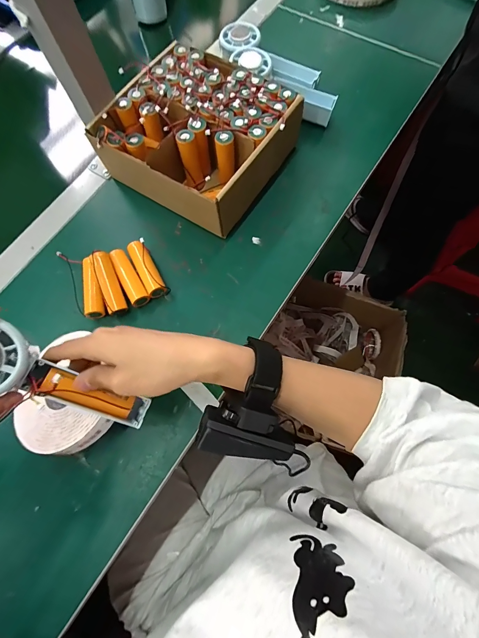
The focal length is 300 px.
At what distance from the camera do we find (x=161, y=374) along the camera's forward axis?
21.4cm

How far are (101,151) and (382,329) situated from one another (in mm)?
787

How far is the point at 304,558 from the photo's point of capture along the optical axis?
19.7 centimetres

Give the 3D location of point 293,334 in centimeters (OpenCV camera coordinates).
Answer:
(14.9, 4.3, 84.0)

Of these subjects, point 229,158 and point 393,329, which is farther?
point 393,329

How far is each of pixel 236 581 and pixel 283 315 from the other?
683mm

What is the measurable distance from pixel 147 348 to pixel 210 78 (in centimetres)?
35.5

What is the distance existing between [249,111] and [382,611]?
0.443 m

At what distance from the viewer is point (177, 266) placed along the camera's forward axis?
381 mm

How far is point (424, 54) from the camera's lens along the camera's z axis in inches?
19.23

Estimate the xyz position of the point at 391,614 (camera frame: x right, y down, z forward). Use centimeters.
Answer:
(7.4, 14.4, 14.8)

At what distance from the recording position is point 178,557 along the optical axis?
16.13 inches

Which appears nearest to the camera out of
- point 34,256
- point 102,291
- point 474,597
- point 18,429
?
point 474,597

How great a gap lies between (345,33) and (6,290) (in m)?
0.654

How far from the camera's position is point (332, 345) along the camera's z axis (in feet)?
2.857

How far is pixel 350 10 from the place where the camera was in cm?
51.9

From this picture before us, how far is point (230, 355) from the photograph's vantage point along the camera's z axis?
0.225 m

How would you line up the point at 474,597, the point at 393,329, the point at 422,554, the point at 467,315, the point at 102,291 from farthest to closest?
1. the point at 467,315
2. the point at 393,329
3. the point at 102,291
4. the point at 422,554
5. the point at 474,597

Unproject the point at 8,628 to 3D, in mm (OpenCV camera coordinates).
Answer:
(-200, 267, 263)

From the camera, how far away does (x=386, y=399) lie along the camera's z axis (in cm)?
24.5

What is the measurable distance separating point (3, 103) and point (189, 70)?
47.8 centimetres

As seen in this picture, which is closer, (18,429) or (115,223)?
(18,429)
